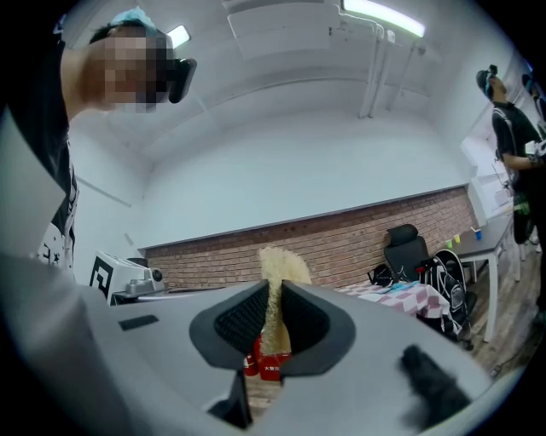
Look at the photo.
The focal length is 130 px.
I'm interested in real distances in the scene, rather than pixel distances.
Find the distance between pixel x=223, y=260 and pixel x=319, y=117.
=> 7.6 ft
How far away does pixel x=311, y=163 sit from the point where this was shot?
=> 4.3 ft
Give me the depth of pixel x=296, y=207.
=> 3.9 ft
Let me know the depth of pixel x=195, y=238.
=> 4.2 ft
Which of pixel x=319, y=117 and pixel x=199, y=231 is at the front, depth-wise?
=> pixel x=199, y=231
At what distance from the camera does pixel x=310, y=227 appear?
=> 4.1 ft
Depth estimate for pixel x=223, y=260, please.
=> 4.2 ft
